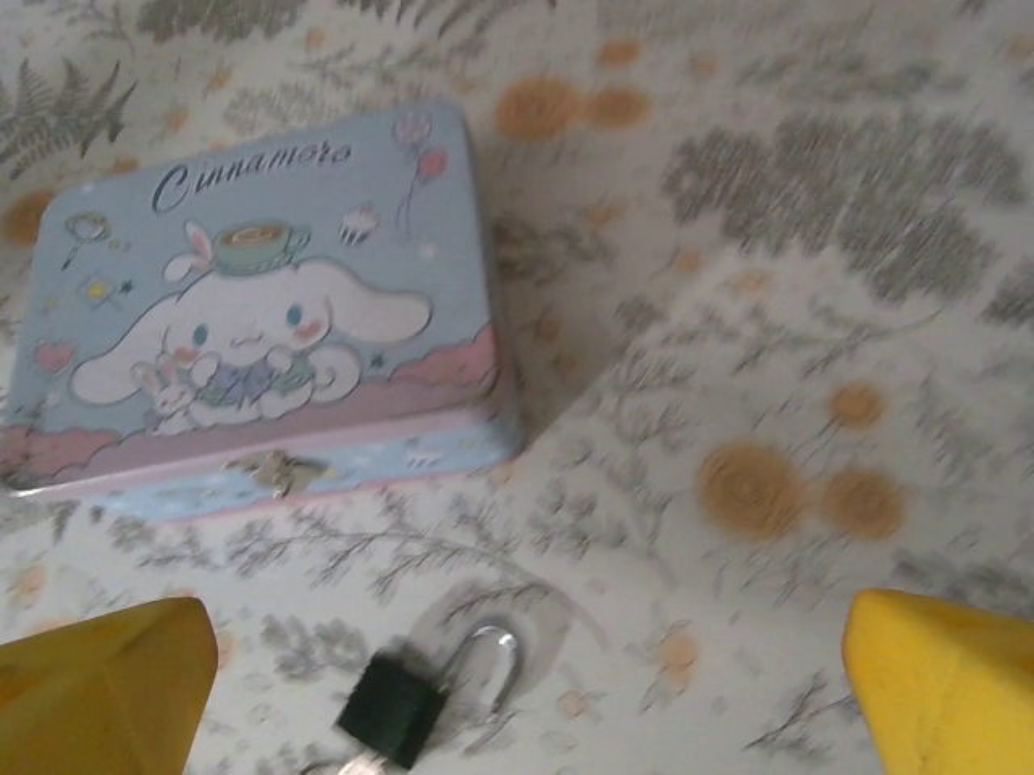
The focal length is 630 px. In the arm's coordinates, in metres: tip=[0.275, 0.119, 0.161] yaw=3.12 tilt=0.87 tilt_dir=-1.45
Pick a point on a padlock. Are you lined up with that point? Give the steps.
Padlock: at (390, 711)
Spot straight below the gripper: (594, 648)
Error right in the image ≈ -0.072 m
Error up in the image ≈ -0.019 m
Image right, in the arm's axes = (cos(yaw), sin(yaw)) = (cos(3.12), sin(3.12)) = (-1.000, 0.022)
Image up, in the arm's axes = (-sin(yaw), cos(yaw)) = (-0.022, -1.000)
Move = error right * image right + error up * image up = -0.072 * (-1.000, 0.022) + (-0.019) * (-0.022, -1.000) = (0.072, 0.017) m
Target = tip + move = (0.275, 0.119) + (0.072, 0.017) = (0.347, 0.136) m
Length of the move = sqrt(0.072^2 + 0.017^2) = 0.074 m
Lined up (within 0.02 m)? 0.074 >= 0.02, so no
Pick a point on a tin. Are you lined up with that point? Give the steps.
Tin: at (244, 323)
Spot straight below the gripper: (594, 648)
Error right in the image ≈ -0.107 m
Error up in the image ≈ 0.104 m
Image right, in the arm's axes = (cos(yaw), sin(yaw)) = (cos(3.12), sin(3.12)) = (-1.000, 0.022)
Image up, in the arm's axes = (-sin(yaw), cos(yaw)) = (-0.022, -1.000)
Move = error right * image right + error up * image up = -0.107 * (-1.000, 0.022) + 0.104 * (-0.022, -1.000) = (0.105, -0.106) m
Target = tip + move = (0.275, 0.119) + (0.105, -0.106) = (0.380, 0.013) m
Length of the move = sqrt(0.105^2 + (-0.106)^2) = 0.149 m
Lined up (within 0.02 m)? 0.149 >= 0.02, so no
